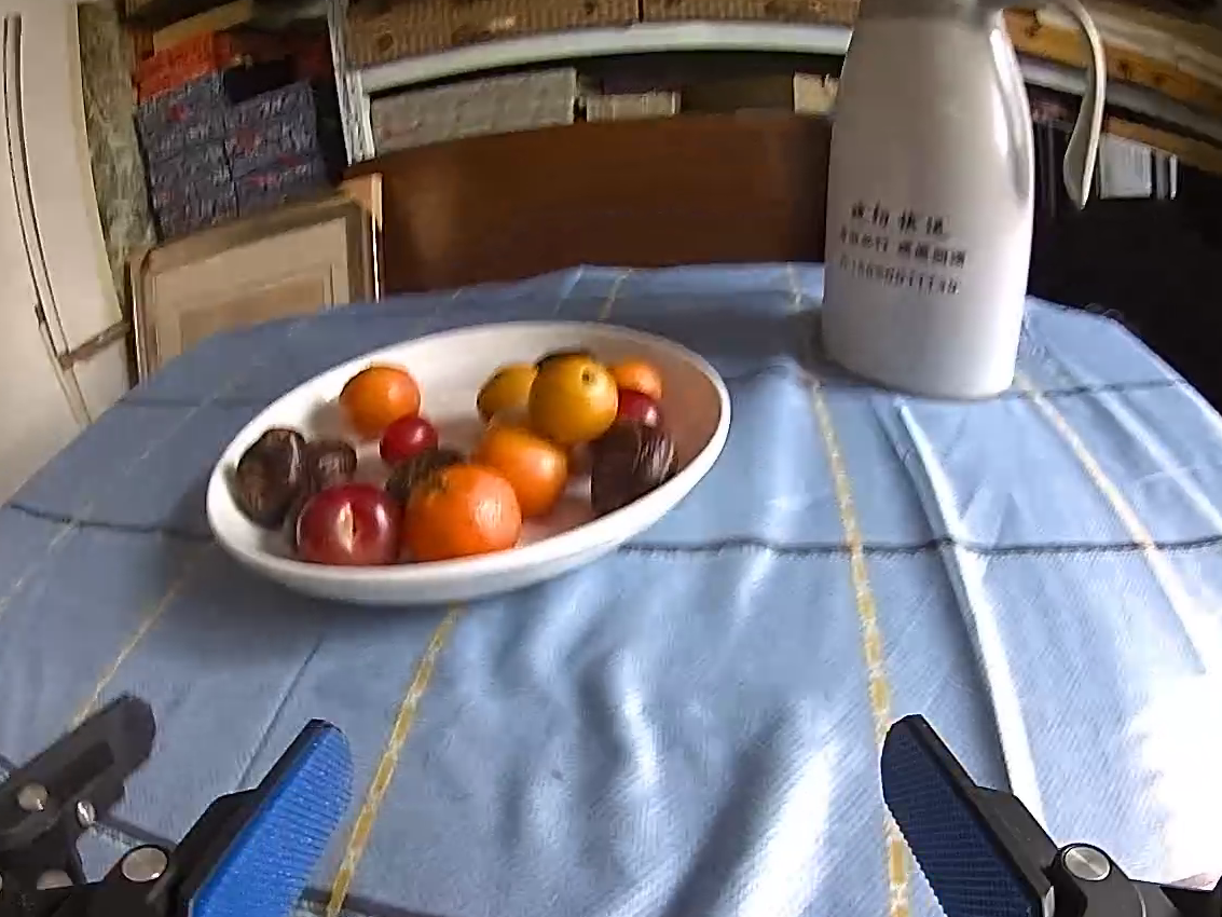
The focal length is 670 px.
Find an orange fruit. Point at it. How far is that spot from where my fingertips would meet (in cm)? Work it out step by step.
Where the fingertips would meet: pixel (626, 721), depth ≈ 12.9 cm
Orange fruit: pixel (462, 510), depth ≈ 23.1 cm
Forward = object depth − fingertip depth = 23.1 − 12.9 = 10.2 cm
Right of the fingertips ≈ -5.7 cm
Down from the fingertips ≈ -4.6 cm
Straight-line distance = √(forward² + right² + down²) = √(10.2² + (-5.7)² + (-4.6)²) = 12.6 cm
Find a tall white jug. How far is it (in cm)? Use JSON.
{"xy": [929, 218], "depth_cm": 31.7}
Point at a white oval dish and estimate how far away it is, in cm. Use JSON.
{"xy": [450, 365], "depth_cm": 40.7}
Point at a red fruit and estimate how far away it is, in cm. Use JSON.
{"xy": [347, 525], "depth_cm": 22.5}
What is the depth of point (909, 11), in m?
0.27
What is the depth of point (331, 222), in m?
1.05
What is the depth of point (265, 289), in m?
1.11
